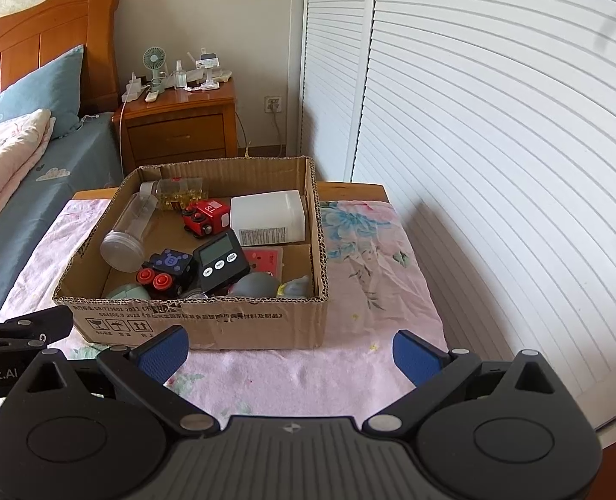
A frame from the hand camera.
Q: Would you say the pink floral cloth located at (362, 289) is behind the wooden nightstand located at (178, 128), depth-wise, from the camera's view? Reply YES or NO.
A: NO
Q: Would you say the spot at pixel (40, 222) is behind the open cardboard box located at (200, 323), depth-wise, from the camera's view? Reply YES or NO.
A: YES
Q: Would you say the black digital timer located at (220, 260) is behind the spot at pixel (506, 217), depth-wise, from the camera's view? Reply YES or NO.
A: NO
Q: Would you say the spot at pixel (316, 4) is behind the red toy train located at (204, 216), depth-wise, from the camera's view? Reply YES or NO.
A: YES
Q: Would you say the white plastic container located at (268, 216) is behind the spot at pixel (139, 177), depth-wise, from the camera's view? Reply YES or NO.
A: NO
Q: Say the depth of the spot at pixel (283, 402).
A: 25.7 centimetres or so.
